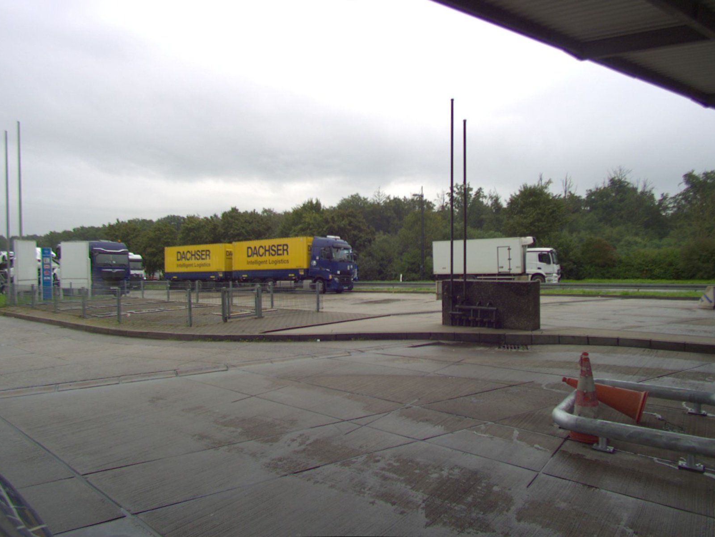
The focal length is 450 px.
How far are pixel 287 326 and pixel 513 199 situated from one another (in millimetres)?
39295

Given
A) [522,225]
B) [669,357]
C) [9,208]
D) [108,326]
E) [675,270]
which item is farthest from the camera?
[522,225]

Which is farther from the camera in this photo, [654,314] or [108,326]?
[654,314]

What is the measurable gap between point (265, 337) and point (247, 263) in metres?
26.3

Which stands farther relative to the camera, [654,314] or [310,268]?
[310,268]

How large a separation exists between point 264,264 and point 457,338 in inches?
1029

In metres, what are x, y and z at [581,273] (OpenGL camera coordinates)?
(20.57, -0.45, -41.20)

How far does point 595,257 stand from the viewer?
41.3m

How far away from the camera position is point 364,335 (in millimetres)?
9539

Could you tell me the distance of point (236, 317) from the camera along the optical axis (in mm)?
12118

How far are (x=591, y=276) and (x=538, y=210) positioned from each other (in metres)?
7.79

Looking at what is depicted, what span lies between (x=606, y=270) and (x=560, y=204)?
7.37 metres

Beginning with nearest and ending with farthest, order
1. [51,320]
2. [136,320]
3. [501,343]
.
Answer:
[501,343] < [136,320] < [51,320]

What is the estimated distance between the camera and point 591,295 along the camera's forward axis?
23.7 metres

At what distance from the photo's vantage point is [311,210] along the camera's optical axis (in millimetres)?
56379

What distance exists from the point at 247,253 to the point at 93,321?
22.0 meters

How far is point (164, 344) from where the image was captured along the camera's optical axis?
976 cm

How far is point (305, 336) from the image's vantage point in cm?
953

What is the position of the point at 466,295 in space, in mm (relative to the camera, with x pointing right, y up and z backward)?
(2524, -594, -10345)

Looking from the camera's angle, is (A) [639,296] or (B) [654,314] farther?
(A) [639,296]

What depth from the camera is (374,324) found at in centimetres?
1131

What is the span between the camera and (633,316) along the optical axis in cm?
1424

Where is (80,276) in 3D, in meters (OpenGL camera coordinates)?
(-14.22, -0.41, -22.74)
